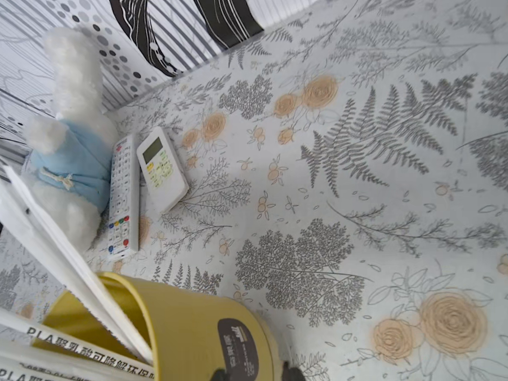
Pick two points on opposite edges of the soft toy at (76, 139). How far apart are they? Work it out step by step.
Physical size ≈ 11.5 cm
Edge pixels: (25, 130), (113, 146)
Size in the image = √((113 - 25)² + (146 - 130)²) = 89 px
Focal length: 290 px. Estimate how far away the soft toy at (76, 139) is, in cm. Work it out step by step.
Depth = focal length · physical size / size in the image = 290 · 11.5 / 89 = 37.5 cm
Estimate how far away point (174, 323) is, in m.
0.138
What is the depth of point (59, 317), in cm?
17.6
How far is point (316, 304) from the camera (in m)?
0.248
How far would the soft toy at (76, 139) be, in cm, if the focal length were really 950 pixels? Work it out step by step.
Depth = focal length · physical size / size in the image = 950 · 11.5 / 89 = 122.8 cm
